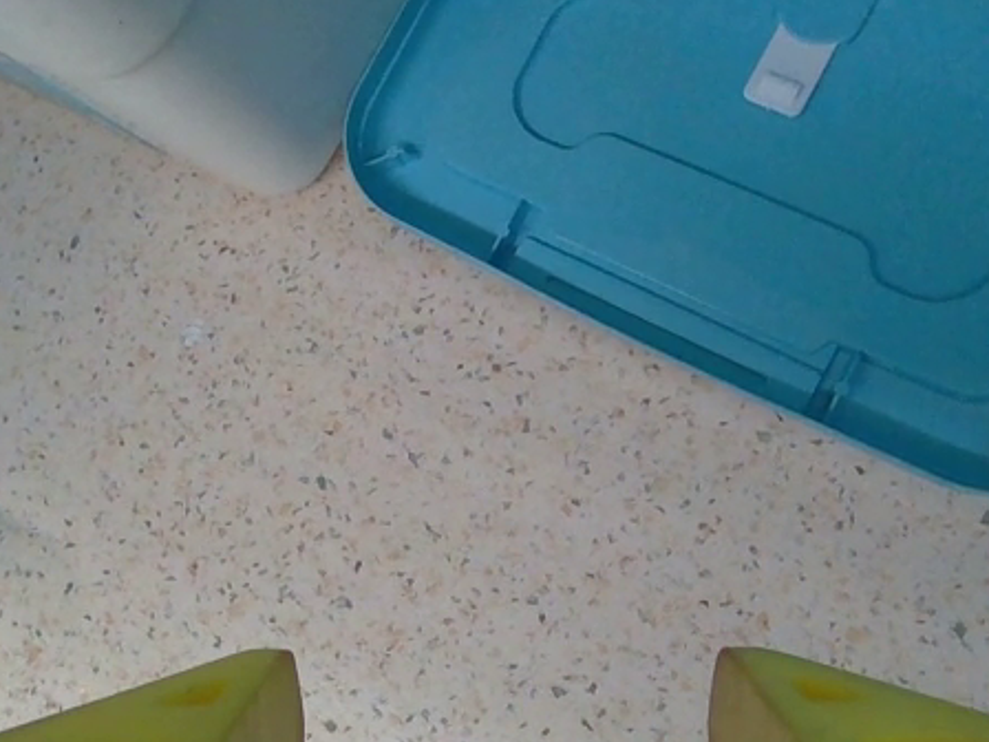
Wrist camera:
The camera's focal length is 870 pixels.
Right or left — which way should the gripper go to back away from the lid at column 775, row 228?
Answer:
Left.
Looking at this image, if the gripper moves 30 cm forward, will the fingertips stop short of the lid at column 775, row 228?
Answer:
No.
